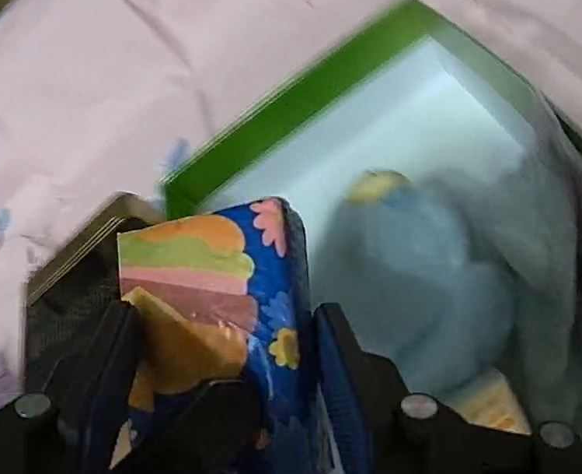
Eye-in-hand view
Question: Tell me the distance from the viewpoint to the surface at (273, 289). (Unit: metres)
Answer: 0.109 m

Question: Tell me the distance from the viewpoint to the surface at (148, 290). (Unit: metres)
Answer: 0.118 m

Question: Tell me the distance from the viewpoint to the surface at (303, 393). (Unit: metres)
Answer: 0.108 m

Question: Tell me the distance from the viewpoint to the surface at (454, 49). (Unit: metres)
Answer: 0.249 m

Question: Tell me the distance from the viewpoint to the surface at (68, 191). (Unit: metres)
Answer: 0.537 m

